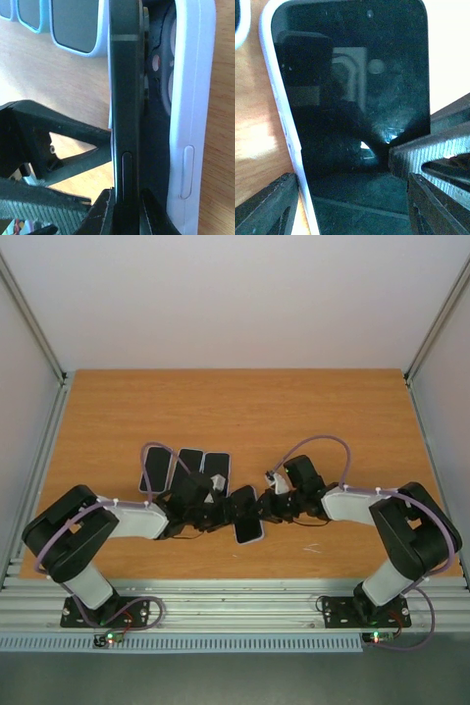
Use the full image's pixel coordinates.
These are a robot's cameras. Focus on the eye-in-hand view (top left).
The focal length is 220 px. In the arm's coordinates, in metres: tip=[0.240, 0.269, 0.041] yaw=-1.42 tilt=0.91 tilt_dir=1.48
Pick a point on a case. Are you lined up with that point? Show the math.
Case: pixel (194, 90)
Where the gripper would land if it went straight down: (126, 200)
Error right in the image ≈ 0.024 m
Error up in the image ≈ 0.049 m
Image right, in the arm's axes = (cos(yaw), sin(yaw)) = (cos(-1.42), sin(-1.42)) = (0.150, -0.989)
Image up, in the arm's axes = (-sin(yaw), cos(yaw)) = (0.989, 0.150)
Move = error right × image right + error up × image up = 0.024 × (0.150, -0.989) + 0.049 × (0.989, 0.150) = (0.052, -0.016) m
Target = tip + move = (0.240, 0.269) + (0.052, -0.016) = (0.292, 0.253) m
Length of the move = √(0.052² + (-0.016)²) = 0.054 m
Lined up (within 0.02 m)? 0.054 ≥ 0.02, so no
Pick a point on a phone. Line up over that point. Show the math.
Phone: pixel (125, 73)
Where the gripper would land if it went straight down: (126, 200)
Error right in the image ≈ 0.019 m
Error up in the image ≈ 0.054 m
Image right, in the arm's axes = (cos(yaw), sin(yaw)) = (cos(-1.42), sin(-1.42)) = (0.150, -0.989)
Image up, in the arm's axes = (-sin(yaw), cos(yaw)) = (0.989, 0.150)
Move = error right × image right + error up × image up = 0.019 × (0.150, -0.989) + 0.054 × (0.989, 0.150) = (0.056, -0.011) m
Target = tip + move = (0.240, 0.269) + (0.056, -0.011) = (0.296, 0.258) m
Length of the move = √(0.056² + (-0.011)²) = 0.057 m
Lined up to begin with (within 0.02 m)? 0.057 ≥ 0.02, so no
